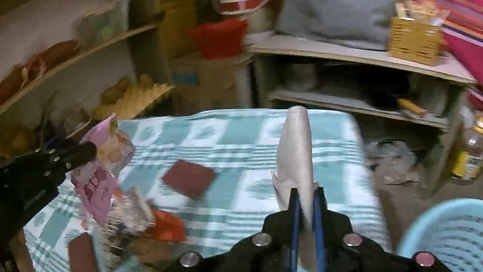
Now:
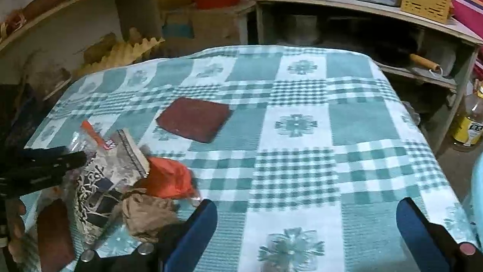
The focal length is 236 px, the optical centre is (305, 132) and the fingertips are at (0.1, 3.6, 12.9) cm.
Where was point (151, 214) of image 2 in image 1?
[154, 252]
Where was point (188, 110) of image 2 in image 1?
[185, 172]
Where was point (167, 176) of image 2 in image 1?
[165, 225]
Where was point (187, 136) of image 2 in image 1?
[182, 193]
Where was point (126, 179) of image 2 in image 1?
[138, 226]
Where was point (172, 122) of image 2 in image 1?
[172, 181]
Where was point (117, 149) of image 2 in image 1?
[131, 202]
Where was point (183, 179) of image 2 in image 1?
[176, 228]
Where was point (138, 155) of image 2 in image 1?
[145, 209]
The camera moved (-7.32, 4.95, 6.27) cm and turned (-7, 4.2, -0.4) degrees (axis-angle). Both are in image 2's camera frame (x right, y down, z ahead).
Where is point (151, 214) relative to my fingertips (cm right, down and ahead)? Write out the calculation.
In image 1: (154, 252)
Lens distortion: too large to triangulate
Depth by eye: about 14.2 cm
Right of the camera: about -11.6 cm
Down from the camera: about 6.1 cm
From the fingertips = (right, down, depth) - fingertips = (-11.6, 6.1, 14.2) - (0.1, 3.6, 12.9) = (-11.7, 2.5, 1.3) cm
Between the fingers? no
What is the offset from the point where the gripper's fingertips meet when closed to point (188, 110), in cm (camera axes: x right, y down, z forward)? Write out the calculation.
In image 1: (185, 172)
Lens distortion: too large to triangulate
Depth by eye: about 27.0 cm
Right of the camera: about -14.7 cm
Down from the camera: about -2.8 cm
From the fingertips = (right, down, depth) - fingertips = (-14.7, -2.8, 27.0) - (0.1, 3.6, 12.9) = (-14.8, -6.4, 14.1) cm
Between the fingers? no
